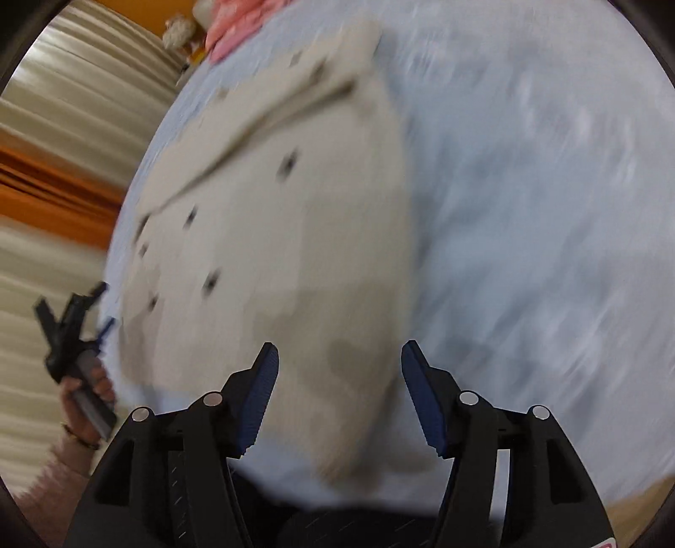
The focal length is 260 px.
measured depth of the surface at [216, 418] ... 0.066 m
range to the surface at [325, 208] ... 0.169 m
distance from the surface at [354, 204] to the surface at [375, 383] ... 0.106 m
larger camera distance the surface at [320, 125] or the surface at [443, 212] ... The surface at [320, 125]
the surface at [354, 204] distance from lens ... 0.158 m
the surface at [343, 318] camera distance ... 0.143 m
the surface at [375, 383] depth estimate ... 0.125 m
